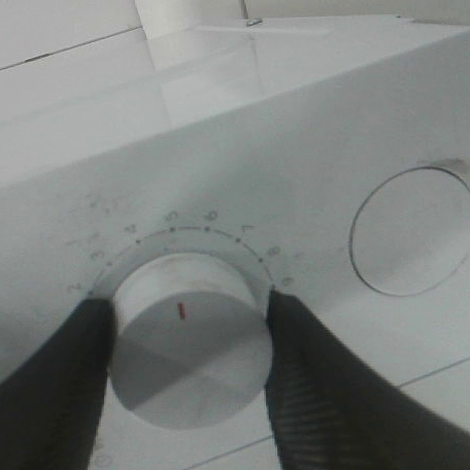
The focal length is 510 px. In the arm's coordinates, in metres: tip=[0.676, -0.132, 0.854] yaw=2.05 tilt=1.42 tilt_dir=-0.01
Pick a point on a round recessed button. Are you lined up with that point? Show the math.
Round recessed button: at (414, 234)
Spot straight below the gripper: (186, 336)
Gap right in the image ~ -0.006 m (measured parallel to the ground, though from here the point appears right of the landing spot)
Gap up in the image ~ -0.007 m (measured parallel to the ground, though from here the point appears above the landing spot)
Image right, in the arm's axes = (cos(yaw), sin(yaw)) = (cos(2.05), sin(2.05)) = (-0.461, 0.887)
Image up, in the arm's axes = (-sin(yaw), cos(yaw)) = (-0.887, -0.461)
Move = gap right * image right + gap up * image up = -0.006 * (-0.461, 0.887) + (-0.007) * (-0.887, -0.461) = (0.009, -0.002) m
Goal = tip + move = (0.676, -0.132) + (0.009, -0.002) = (0.685, -0.134) m
Distance to move = sqrt(0.009**2 + (-0.002)**2) = 0.009 m
Lined up (within 0.02 m)? 0.009 < 0.02, so yes
